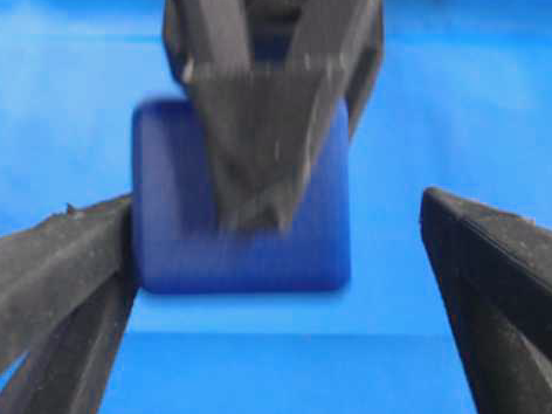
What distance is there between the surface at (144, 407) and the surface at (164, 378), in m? 0.019
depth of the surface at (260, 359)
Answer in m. 0.418
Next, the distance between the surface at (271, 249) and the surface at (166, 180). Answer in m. 0.022
